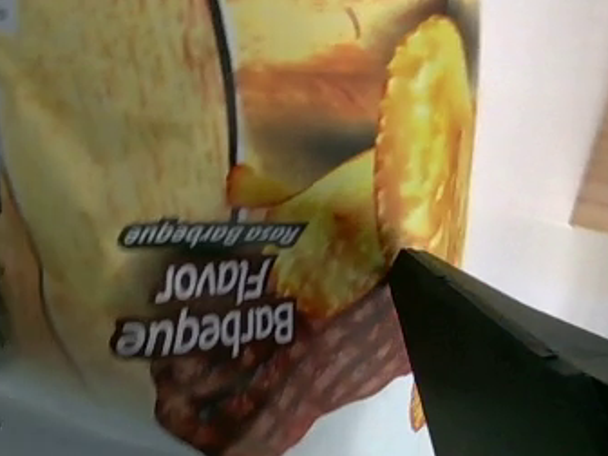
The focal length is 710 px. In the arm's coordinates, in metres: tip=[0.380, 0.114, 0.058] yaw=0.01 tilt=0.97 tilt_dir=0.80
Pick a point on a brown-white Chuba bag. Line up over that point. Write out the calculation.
Brown-white Chuba bag: pixel (230, 31)
Going straight down, the gripper lands at: (191, 264)
Offset right in the picture ≈ -0.015 m, after correcting for the viewing angle (in raw pixels, the point is right of the landing spot)
Offset up in the picture ≈ 0.049 m
Picture right, in the arm's axes = (cos(yaw), sin(yaw)) = (cos(0.01), sin(0.01)) = (1.000, 0.010)
Picture up, in the arm's axes = (-sin(yaw), cos(yaw)) = (-0.010, 1.000)
Move = offset right × picture right + offset up × picture up = -0.015 × (1.000, 0.010) + 0.049 × (-0.010, 1.000) = (-0.015, 0.049) m
Target = tip + move = (0.380, 0.114) + (-0.015, 0.049) = (0.365, 0.163) m
Length of the move = √((-0.015)² + 0.049²) = 0.051 m
Lined up before the move (within 0.02 m)? 0.051 ≥ 0.02, so no
